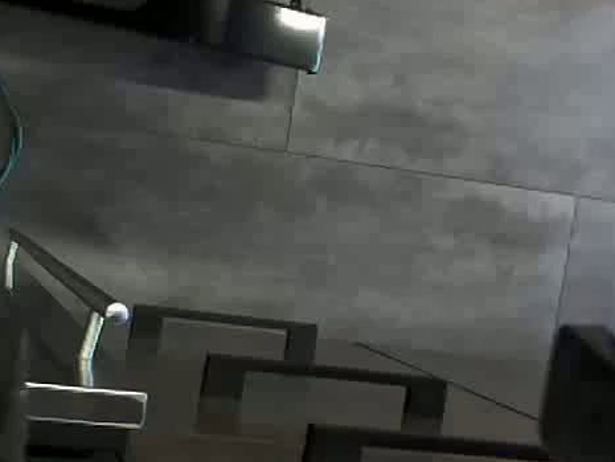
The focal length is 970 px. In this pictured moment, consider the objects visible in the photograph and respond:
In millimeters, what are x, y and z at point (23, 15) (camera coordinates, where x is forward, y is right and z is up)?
(1222, -366, 282)

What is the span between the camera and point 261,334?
114.6 centimetres

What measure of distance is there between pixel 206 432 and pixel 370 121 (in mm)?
796

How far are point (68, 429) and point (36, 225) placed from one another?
824 mm

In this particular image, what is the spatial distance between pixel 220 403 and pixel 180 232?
54.2cm

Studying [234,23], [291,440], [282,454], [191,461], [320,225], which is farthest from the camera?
[320,225]

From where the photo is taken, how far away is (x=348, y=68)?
1400 mm

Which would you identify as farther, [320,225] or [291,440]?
[320,225]

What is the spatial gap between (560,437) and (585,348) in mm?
17

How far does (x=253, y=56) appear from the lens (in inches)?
51.73

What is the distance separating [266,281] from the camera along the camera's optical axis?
4.504 feet

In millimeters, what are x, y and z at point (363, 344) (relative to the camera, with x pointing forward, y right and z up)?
(1435, 75, -164)

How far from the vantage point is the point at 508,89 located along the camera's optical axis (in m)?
1.492

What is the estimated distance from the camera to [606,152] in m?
1.559

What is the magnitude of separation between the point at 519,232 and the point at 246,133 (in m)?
0.440

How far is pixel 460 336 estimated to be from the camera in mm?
1489

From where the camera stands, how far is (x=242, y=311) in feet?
4.475

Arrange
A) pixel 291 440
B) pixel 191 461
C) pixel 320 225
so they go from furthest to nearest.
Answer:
pixel 320 225
pixel 291 440
pixel 191 461

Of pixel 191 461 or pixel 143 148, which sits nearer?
pixel 191 461

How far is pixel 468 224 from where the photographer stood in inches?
58.42

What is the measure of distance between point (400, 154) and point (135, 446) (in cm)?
91.9

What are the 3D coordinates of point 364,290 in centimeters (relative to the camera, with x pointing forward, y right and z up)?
(142.9, 7.6, -8.5)

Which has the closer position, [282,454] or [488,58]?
[282,454]
